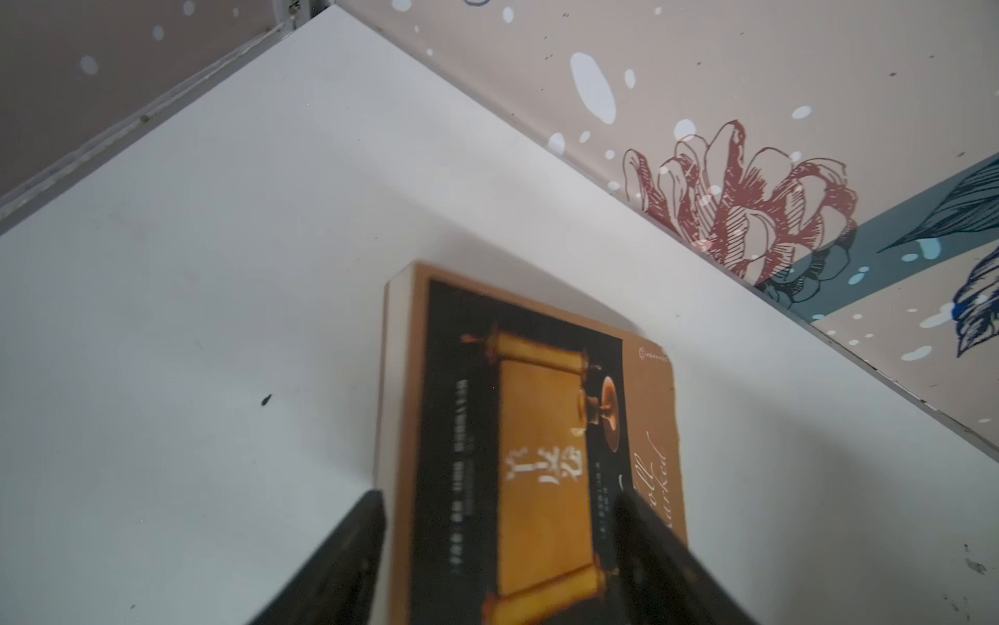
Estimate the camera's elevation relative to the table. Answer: 21.6 cm
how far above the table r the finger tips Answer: 11.6 cm
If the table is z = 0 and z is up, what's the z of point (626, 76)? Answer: 6.8 cm
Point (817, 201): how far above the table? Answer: 7.8 cm
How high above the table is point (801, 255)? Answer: 3.3 cm
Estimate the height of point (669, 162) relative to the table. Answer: 3.2 cm
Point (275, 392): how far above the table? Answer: 0.0 cm
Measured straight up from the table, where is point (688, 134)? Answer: 6.0 cm
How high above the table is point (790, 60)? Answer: 13.7 cm
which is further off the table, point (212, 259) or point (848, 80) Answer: point (848, 80)
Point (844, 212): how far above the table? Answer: 8.3 cm
